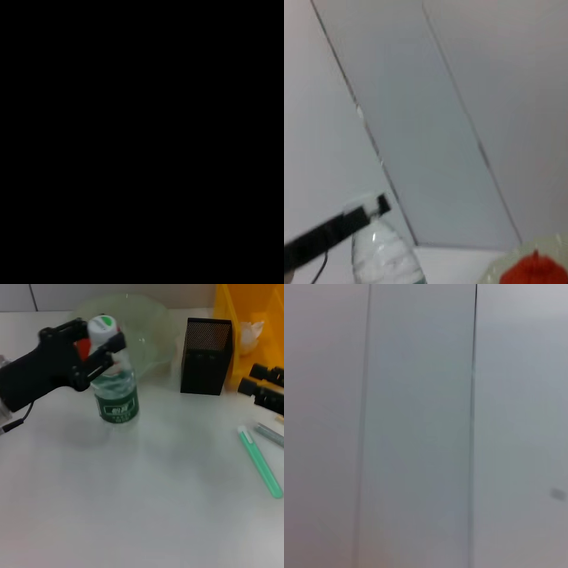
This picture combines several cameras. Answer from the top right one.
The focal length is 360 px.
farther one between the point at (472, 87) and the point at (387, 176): The point at (387, 176)
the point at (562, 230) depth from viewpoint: 58 centimetres
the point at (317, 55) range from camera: 93 centimetres
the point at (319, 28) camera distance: 95 centimetres
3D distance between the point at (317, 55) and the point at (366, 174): 33 centimetres
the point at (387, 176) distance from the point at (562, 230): 52 centimetres
